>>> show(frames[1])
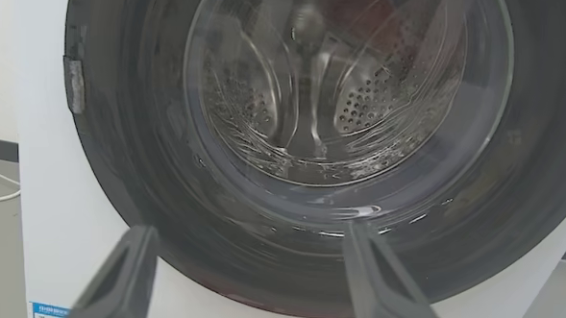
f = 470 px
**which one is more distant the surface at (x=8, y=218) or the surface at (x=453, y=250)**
the surface at (x=8, y=218)

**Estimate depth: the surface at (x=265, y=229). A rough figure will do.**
50cm

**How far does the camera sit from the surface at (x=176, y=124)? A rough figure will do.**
46cm

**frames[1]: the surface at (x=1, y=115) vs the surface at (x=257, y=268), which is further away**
the surface at (x=1, y=115)

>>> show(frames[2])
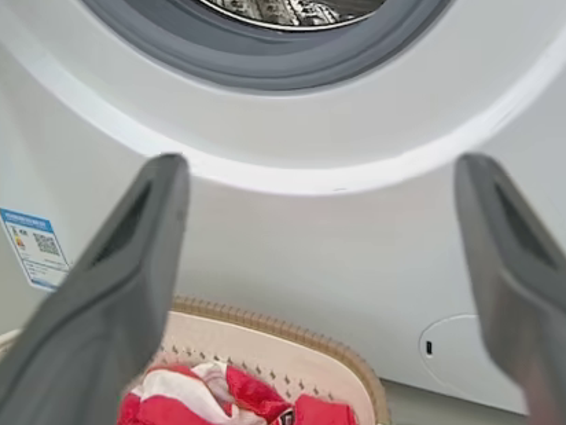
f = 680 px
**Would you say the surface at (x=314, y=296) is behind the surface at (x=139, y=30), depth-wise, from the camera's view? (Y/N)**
Y

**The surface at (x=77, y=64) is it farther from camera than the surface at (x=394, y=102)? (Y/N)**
Y

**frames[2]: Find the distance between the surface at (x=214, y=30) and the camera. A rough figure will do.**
51cm

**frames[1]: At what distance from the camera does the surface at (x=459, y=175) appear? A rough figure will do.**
49cm

